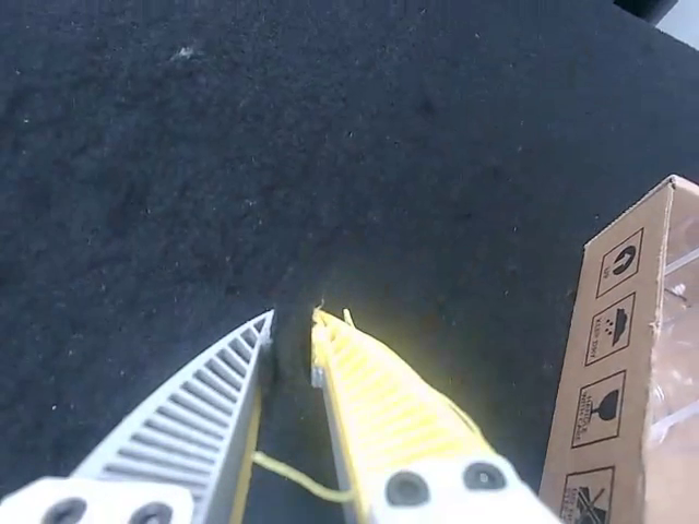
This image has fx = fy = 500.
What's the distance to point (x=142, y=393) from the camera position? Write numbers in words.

Sixteen centimetres.

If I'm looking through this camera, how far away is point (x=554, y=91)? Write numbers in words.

Twenty-eight centimetres.

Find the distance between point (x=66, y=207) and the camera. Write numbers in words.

Eighteen centimetres.

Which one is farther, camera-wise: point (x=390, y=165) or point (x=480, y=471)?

Point (x=390, y=165).

